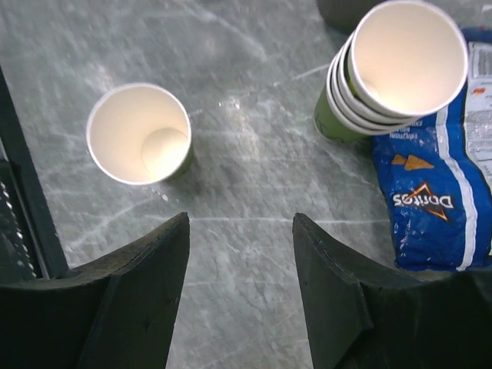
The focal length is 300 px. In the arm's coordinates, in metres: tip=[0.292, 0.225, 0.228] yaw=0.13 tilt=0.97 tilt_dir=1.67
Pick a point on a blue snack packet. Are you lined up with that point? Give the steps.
Blue snack packet: pixel (433, 164)
Going straight down, the gripper lands at: (241, 215)
Error right in the image ~ 0.213 m
Error up in the image ~ 0.057 m
Image right, in the arm's axes = (cos(yaw), sin(yaw)) = (cos(0.13), sin(0.13)) = (0.992, 0.130)
Image up, in the arm's axes = (-sin(yaw), cos(yaw)) = (-0.130, 0.992)
Move = error right * image right + error up * image up = 0.213 * (0.992, 0.130) + 0.057 * (-0.130, 0.992) = (0.204, 0.084) m
Target = tip + move = (0.292, 0.225) + (0.204, 0.084) = (0.496, 0.309) m
Distance to move = sqrt(0.204**2 + 0.084**2) = 0.221 m
Lined up (within 0.02 m)? 0.221 >= 0.02, so no
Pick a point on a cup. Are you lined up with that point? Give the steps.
Cup: pixel (409, 59)
Going straight down, the gripper lands at: (241, 215)
Error right in the image ~ 0.136 m
Error up in the image ~ 0.126 m
Image right, in the arm's axes = (cos(yaw), sin(yaw)) = (cos(0.13), sin(0.13)) = (0.992, 0.130)
Image up, in the arm's axes = (-sin(yaw), cos(yaw)) = (-0.130, 0.992)
Move = error right * image right + error up * image up = 0.136 * (0.992, 0.130) + 0.126 * (-0.130, 0.992) = (0.119, 0.143) m
Target = tip + move = (0.292, 0.225) + (0.119, 0.143) = (0.411, 0.368) m
Distance to move = sqrt(0.119**2 + 0.143**2) = 0.186 m
Lined up (within 0.02 m)? 0.186 >= 0.02, so no
